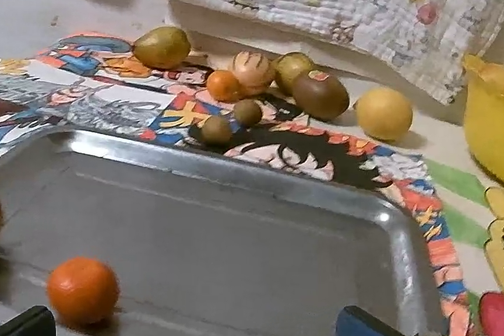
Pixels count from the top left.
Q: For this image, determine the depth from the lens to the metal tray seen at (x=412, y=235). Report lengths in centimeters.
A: It's 26.9 centimeters away.
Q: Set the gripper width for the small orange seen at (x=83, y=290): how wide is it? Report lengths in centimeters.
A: It's about 3.3 centimeters across.
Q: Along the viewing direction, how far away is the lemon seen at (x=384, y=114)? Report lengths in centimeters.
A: The camera is 40.8 centimeters from the lemon seen at (x=384, y=114).
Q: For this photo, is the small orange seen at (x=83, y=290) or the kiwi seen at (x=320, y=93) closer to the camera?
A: That would be the small orange.
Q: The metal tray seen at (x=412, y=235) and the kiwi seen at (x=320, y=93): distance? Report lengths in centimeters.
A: Approximately 21.5 centimeters.
